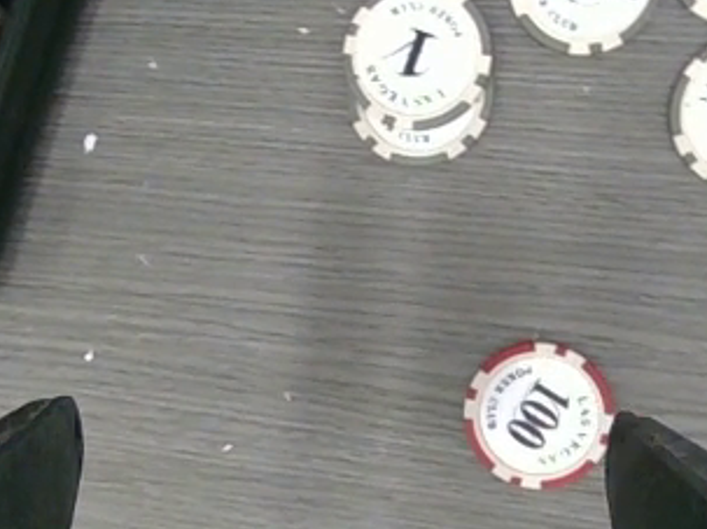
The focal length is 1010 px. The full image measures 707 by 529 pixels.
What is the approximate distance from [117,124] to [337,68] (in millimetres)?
66

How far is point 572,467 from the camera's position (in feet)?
0.885

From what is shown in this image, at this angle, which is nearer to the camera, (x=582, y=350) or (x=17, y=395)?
(x=582, y=350)

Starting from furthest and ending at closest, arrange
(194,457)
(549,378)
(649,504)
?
1. (194,457)
2. (549,378)
3. (649,504)

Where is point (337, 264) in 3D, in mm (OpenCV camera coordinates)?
(-5, 0, 284)

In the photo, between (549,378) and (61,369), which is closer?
(549,378)

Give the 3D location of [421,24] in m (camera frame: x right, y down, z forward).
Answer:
(0.018, -0.064, 0.273)

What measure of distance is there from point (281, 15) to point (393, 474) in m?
0.132

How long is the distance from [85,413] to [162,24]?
0.116 m

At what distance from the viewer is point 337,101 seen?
0.283m

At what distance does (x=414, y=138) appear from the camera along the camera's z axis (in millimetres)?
276

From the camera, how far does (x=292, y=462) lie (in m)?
0.287

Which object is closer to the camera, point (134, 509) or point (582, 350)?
point (582, 350)

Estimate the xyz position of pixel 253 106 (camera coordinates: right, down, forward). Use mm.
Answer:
(-28, -44, 288)

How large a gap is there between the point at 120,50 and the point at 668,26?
5.99 inches

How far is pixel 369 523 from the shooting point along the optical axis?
0.283m

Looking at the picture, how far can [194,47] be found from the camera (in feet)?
0.953

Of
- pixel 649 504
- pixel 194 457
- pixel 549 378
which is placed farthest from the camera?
pixel 194 457

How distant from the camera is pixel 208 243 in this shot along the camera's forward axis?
291mm

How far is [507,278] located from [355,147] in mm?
55

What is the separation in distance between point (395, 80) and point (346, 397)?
88 mm

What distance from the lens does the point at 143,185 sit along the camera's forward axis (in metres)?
0.294

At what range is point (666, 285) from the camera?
268 mm
